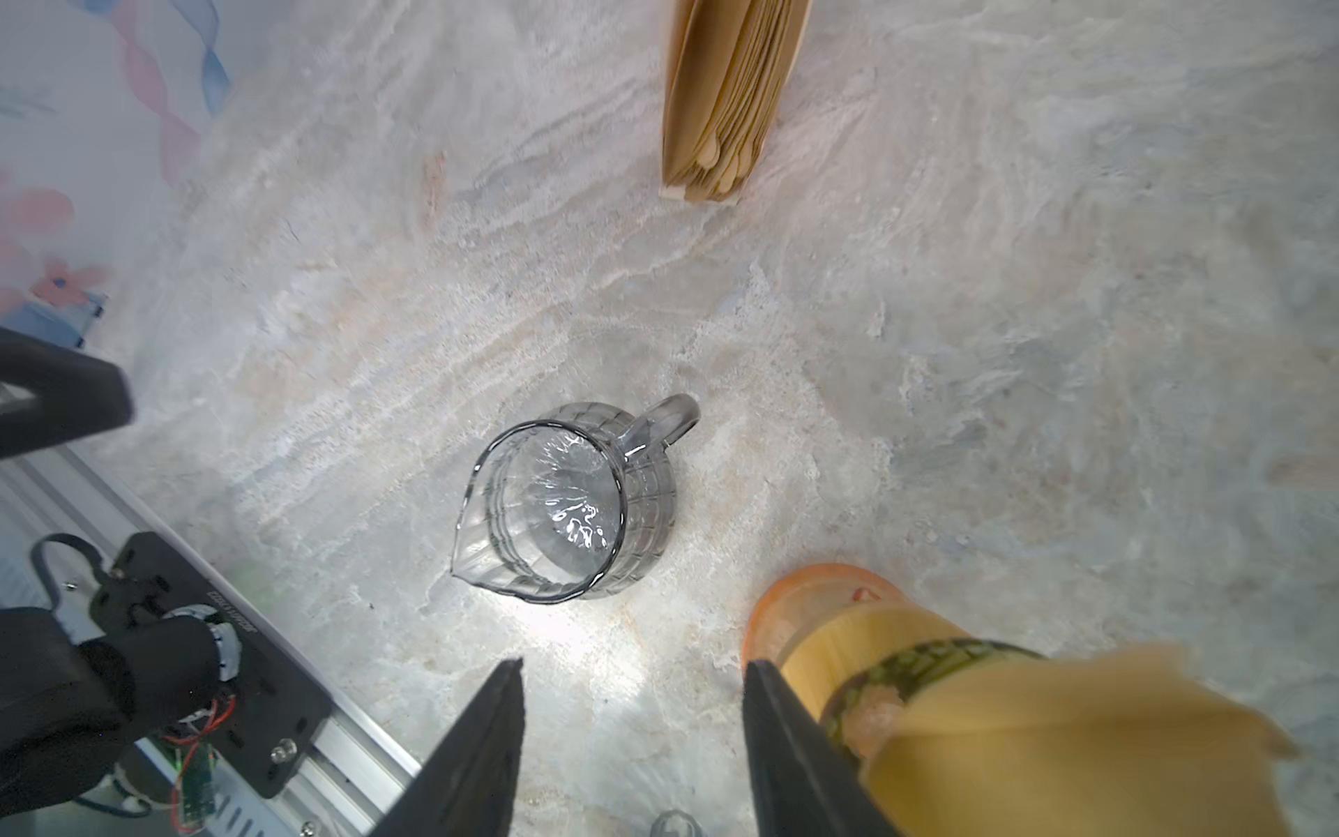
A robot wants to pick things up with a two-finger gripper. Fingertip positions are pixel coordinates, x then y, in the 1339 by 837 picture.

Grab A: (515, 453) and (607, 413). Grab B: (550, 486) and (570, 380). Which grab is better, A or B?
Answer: B

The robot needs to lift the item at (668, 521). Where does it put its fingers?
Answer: [[559, 413], [582, 605]]

